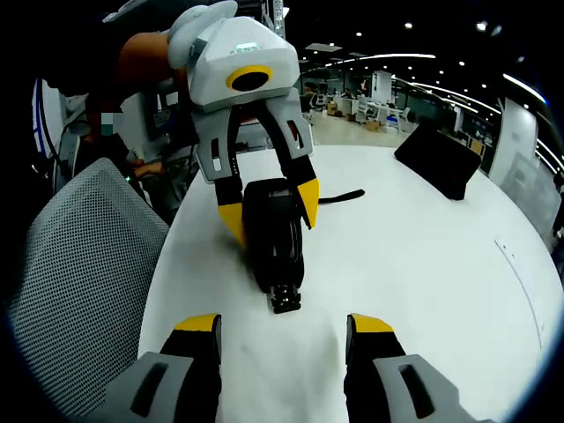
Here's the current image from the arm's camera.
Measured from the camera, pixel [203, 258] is 0.210 meters away.
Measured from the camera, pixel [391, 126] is 3.206 meters away.
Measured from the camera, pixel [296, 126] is 0.143 meters away.
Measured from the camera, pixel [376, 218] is 0.247 meters away.
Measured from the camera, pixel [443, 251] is 0.189 meters away.
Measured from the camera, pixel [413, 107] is 3.512 meters away.
